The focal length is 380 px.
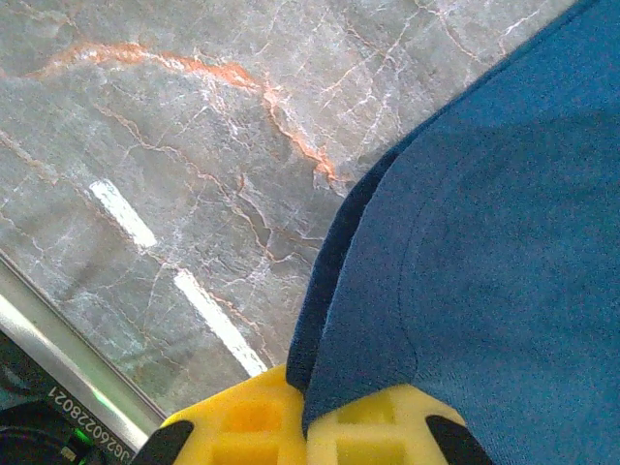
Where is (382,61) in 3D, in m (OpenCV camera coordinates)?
(0.030, -0.067, 0.148)

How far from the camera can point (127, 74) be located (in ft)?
0.452

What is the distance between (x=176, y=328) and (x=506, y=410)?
0.495 feet

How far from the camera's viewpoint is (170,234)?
0.505 feet

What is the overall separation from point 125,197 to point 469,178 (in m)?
0.138

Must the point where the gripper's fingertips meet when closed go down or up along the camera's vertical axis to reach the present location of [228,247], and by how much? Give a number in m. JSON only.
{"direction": "up", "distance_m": 0.029}

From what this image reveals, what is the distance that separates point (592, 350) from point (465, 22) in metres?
0.155

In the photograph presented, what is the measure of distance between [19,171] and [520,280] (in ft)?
0.678

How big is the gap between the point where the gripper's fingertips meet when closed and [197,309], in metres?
0.084

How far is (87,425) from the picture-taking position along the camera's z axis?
0.543 ft

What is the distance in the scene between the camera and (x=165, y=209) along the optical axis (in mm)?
151

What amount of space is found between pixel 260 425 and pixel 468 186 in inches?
4.94

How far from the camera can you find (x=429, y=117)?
155mm

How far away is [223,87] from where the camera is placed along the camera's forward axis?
0.143 m

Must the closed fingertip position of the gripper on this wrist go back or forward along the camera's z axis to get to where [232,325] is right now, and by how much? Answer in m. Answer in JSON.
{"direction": "forward", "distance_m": 0.073}

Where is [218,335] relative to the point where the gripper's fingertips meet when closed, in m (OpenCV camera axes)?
(-0.039, 0.010, 0.073)

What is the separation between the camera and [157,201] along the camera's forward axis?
0.493ft

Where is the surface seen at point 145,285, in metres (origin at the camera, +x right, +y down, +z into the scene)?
(-0.066, 0.022, 0.157)

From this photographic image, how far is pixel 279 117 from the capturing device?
14.8 cm

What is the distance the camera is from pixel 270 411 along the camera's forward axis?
2.78 inches

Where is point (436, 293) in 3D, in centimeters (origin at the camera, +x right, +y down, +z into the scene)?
(5.4, 2.5, 15.6)

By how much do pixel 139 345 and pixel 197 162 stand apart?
0.083 metres
